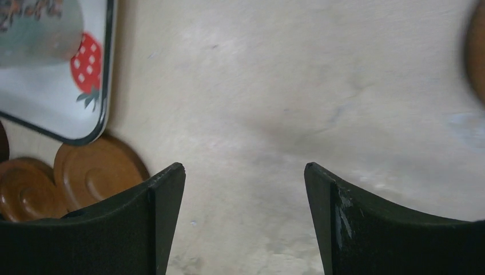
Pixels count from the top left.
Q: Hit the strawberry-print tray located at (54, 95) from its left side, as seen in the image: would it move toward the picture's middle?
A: yes
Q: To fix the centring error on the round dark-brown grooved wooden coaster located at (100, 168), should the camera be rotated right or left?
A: left
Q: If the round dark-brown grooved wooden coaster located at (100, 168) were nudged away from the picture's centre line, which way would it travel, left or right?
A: left
